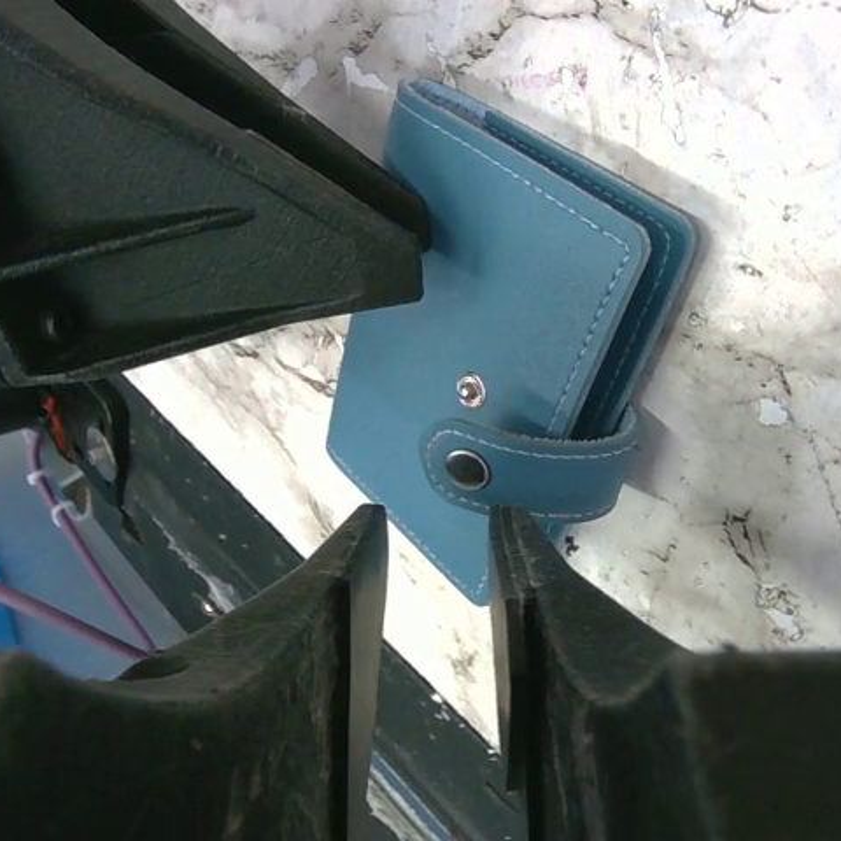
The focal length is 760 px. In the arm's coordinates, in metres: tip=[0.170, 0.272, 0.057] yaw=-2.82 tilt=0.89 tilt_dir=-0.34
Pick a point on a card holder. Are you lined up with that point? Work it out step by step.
Card holder: pixel (482, 416)
Where the gripper would land if lowered vertically: (580, 450)
Error right in the picture: about -0.013 m
Error up in the picture: about 0.011 m
Picture right, in the arm's axes = (cos(yaw), sin(yaw)) = (cos(-2.82), sin(-2.82)) = (-0.949, -0.316)
Picture up, in the arm's axes = (-sin(yaw), cos(yaw)) = (0.316, -0.949)
Move = error right * picture right + error up * picture up = -0.013 * (-0.949, -0.316) + 0.011 * (0.316, -0.949) = (0.016, -0.006) m
Target = tip + move = (0.170, 0.272) + (0.016, -0.006) = (0.186, 0.266) m
Length of the move = sqrt(0.016^2 + (-0.006)^2) = 0.017 m
Lined up (within 0.02 m)? 0.017 < 0.02, so yes
